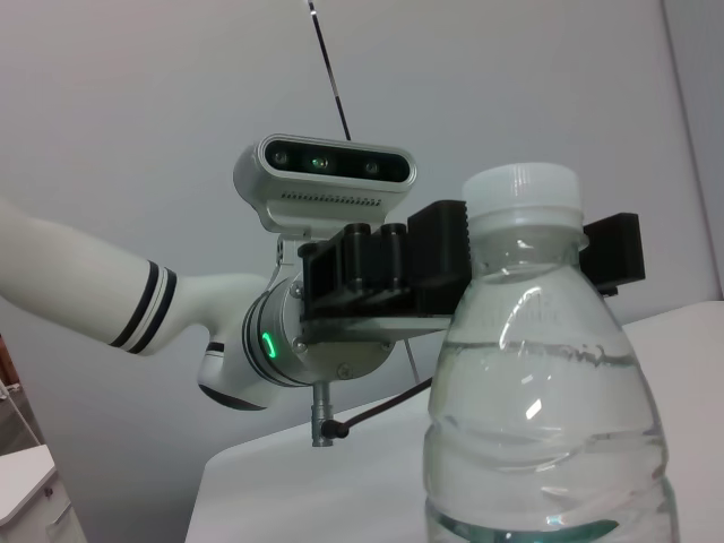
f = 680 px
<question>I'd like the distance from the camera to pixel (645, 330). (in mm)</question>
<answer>Pixel (645, 330) appears at a camera distance of 739 mm.</answer>
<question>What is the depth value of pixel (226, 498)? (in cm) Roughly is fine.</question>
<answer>In this image, the depth of pixel (226, 498) is roughly 63 cm.</answer>
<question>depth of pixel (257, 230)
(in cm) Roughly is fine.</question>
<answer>Along the camera's viewing axis, pixel (257, 230) is 73 cm out.</answer>
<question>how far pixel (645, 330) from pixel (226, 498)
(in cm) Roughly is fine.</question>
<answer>The Euclidean distance from pixel (645, 330) to pixel (226, 498) measures 46 cm.</answer>
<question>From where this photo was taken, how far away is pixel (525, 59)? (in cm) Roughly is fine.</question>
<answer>The z-distance from the camera to pixel (525, 59) is 72 cm.</answer>
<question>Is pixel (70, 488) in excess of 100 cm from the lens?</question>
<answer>no</answer>
